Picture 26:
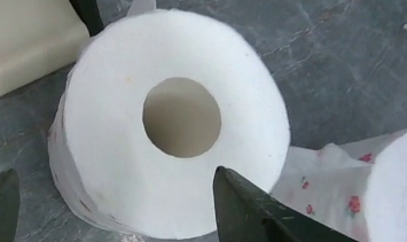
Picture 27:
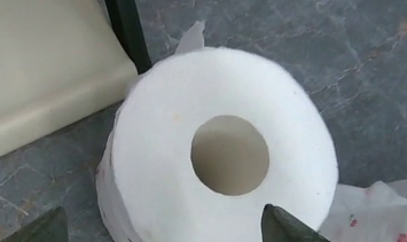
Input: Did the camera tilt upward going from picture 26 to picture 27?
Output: yes
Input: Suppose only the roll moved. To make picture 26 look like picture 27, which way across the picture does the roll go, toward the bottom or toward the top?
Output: toward the bottom
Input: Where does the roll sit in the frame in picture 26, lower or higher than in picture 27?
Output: higher
